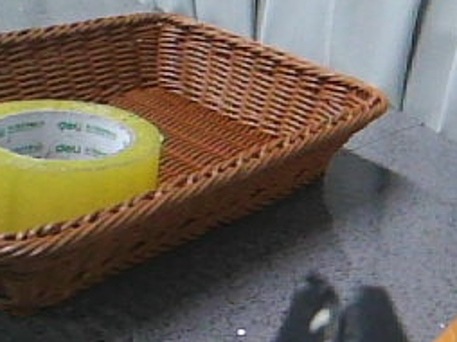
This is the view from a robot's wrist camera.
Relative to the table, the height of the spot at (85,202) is 2 in.
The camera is 11 in above the table.
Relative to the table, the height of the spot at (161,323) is 0 in.
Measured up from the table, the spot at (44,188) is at 2 in.
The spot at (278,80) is 2 in above the table.
